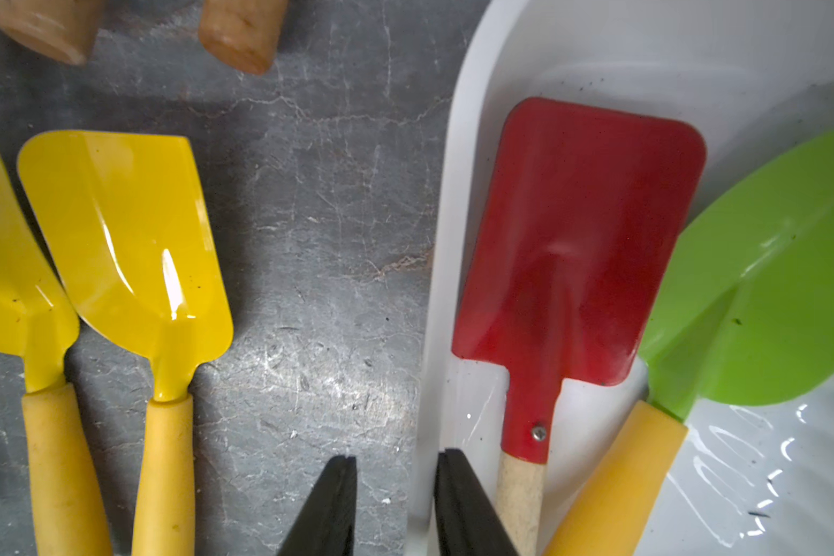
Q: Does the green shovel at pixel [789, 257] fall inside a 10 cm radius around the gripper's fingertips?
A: no
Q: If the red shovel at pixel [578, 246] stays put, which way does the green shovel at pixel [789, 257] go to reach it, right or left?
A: left
